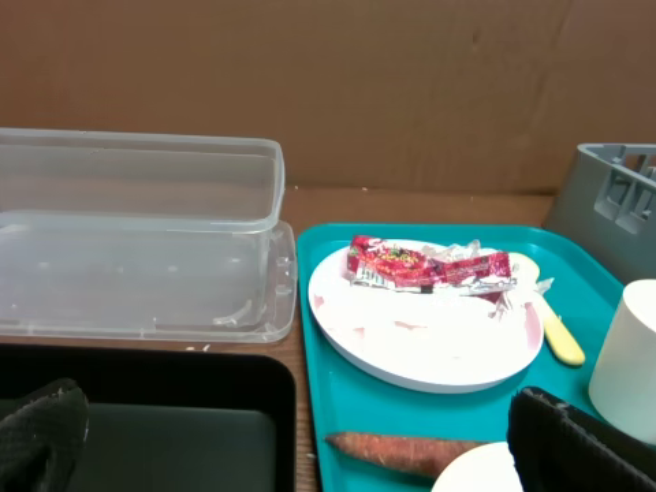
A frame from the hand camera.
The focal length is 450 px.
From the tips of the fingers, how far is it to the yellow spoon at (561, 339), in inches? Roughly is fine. Approximately 13 inches.
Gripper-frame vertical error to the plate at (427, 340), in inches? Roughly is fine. 5 inches down.
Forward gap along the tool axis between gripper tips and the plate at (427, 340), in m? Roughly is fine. Approximately 0.19 metres.
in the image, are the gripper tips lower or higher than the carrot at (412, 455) Higher.
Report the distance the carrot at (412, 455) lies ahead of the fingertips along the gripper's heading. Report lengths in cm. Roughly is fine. Approximately 10 centimetres.
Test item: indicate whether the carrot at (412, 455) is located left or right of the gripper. Right.
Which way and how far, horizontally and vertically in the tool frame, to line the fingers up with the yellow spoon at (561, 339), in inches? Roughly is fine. 8 inches right / 6 inches down.
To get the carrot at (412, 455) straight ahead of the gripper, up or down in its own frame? Down.
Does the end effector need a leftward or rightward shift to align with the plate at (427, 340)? Right.
